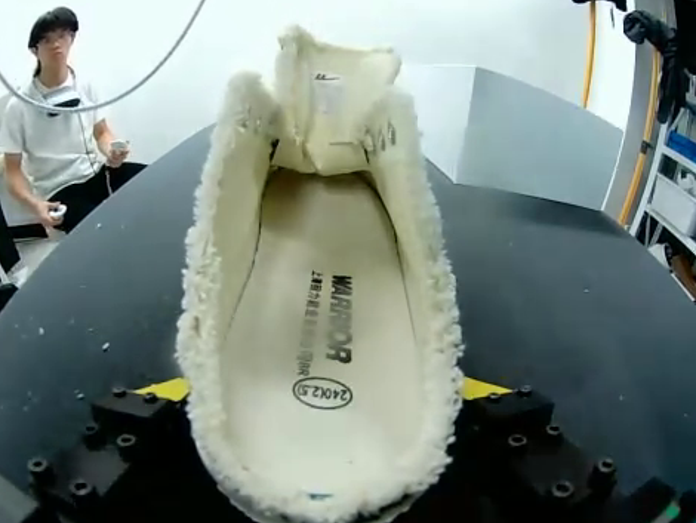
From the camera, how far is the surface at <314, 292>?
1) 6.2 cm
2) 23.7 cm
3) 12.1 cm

3

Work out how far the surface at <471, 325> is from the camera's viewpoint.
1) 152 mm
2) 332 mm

1

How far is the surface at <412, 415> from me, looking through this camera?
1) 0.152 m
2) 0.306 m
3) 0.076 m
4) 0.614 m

3

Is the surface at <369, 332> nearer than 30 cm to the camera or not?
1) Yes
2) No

1

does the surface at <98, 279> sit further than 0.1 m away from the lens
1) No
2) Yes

2

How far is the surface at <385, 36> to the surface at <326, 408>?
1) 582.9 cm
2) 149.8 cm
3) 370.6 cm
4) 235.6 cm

2

